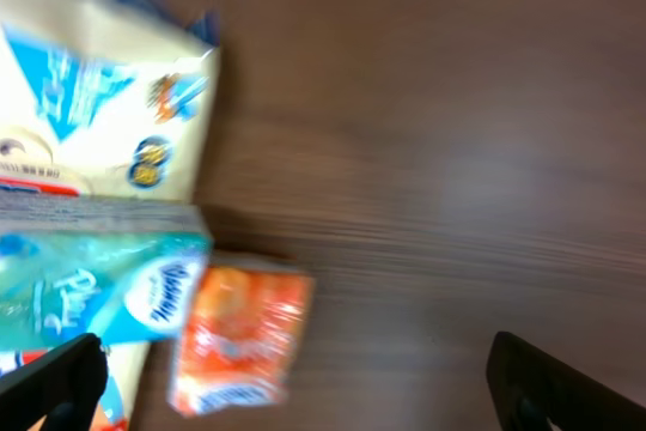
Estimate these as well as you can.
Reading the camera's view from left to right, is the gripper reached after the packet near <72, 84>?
yes

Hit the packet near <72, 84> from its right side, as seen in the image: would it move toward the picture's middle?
no

